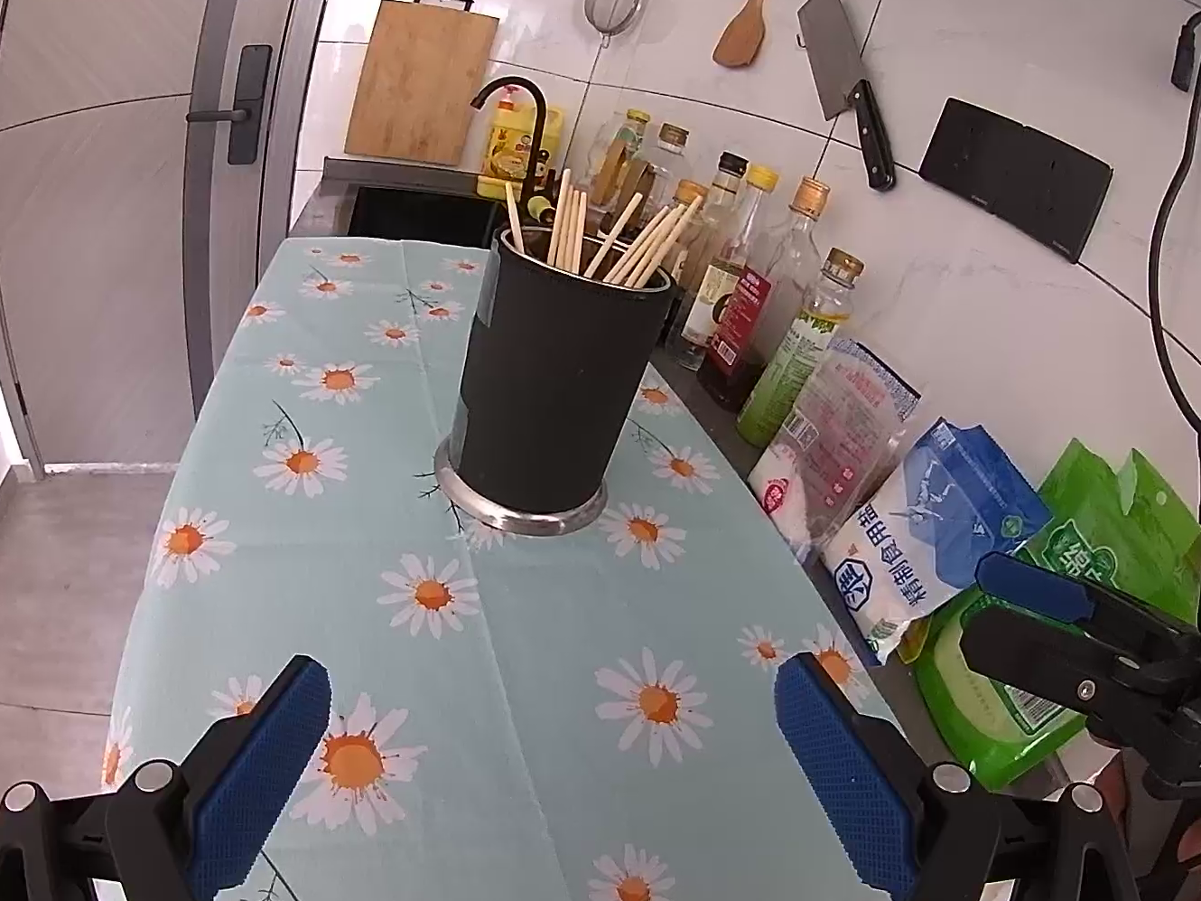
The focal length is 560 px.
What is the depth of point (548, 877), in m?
0.196
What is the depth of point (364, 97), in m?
0.871
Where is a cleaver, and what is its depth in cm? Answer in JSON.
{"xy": [842, 81], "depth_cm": 39.5}
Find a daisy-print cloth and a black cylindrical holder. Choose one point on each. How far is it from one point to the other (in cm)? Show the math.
Daisy-print cloth: pixel (551, 820), depth ~ 21.8 cm
Black cylindrical holder: pixel (561, 347), depth ~ 27.6 cm
Offset across the image ~ 21.8 cm
Depth offset = 27.6 - 21.8 = 5.8 cm
Distance = sqrt(offset across the image**2 + depth offset**2) = sqrt(21.8**2 + 5.8**2) = 22.6 cm
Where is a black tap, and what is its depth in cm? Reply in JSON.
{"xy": [500, 81], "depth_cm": 79.8}
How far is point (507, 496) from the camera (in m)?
0.342
